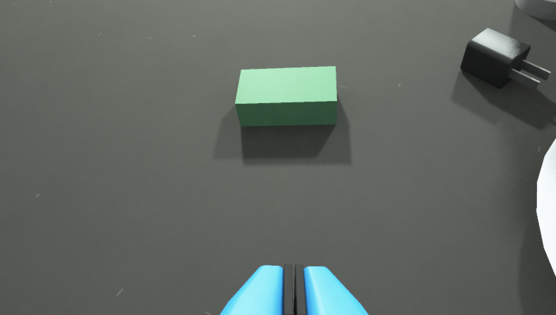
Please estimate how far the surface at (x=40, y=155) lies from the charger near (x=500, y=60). Approximately 0.313 m.
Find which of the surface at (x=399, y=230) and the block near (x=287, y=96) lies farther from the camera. Probably the block near (x=287, y=96).
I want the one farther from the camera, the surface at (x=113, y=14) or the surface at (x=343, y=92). That would be the surface at (x=113, y=14).
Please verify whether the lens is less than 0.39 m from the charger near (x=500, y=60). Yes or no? Yes.
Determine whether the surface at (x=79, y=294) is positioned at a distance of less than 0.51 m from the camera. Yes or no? Yes.
